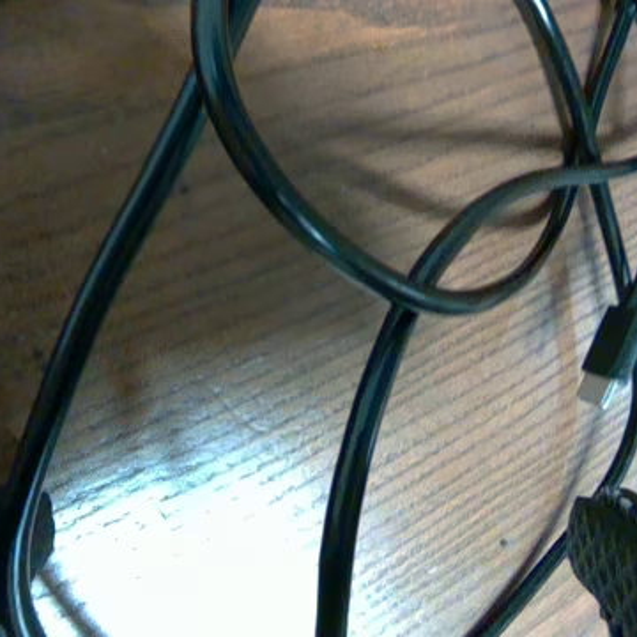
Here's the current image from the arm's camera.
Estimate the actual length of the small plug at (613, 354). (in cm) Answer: 2.7cm
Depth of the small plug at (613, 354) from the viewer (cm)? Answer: 14.7cm
